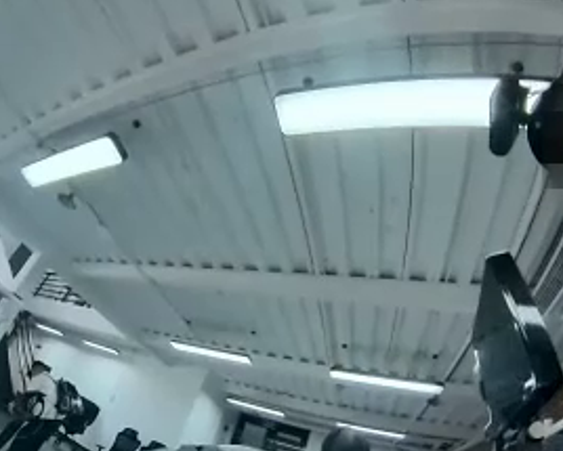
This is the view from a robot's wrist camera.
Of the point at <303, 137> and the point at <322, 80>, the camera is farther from the point at <303, 137>.
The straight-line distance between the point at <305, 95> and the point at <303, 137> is 0.6 m.
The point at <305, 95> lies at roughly 1.3 m from the camera.
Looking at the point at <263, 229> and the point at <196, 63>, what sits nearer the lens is the point at <196, 63>.
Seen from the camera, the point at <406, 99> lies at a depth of 1.2 m.
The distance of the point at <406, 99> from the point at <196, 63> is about 1.0 m.
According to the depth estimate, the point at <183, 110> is 1.9 m from the camera.
